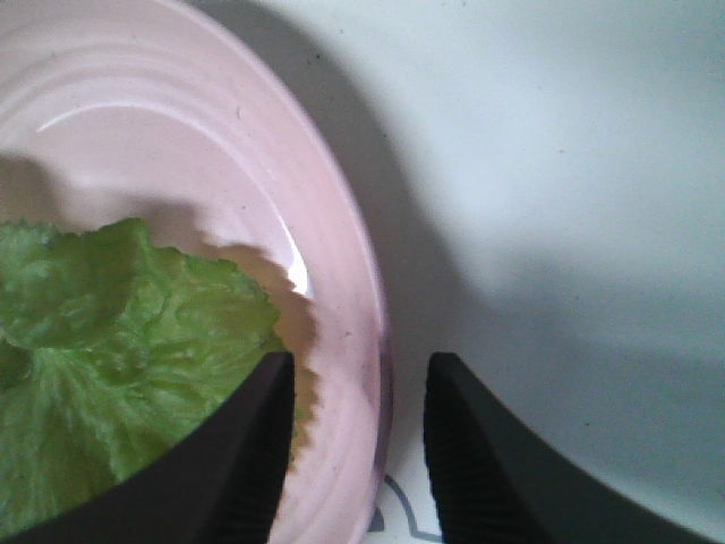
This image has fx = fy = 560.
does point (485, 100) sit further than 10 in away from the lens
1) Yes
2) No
2

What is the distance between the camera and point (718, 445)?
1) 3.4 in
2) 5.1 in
2

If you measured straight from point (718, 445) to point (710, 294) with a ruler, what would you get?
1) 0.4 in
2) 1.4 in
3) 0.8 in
2

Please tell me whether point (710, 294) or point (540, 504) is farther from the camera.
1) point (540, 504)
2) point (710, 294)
2

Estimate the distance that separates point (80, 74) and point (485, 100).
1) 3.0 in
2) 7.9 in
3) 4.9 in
3

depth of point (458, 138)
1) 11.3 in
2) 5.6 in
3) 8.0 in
2

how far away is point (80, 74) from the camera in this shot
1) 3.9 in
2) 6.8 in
2

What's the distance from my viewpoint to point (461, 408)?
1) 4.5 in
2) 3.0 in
1

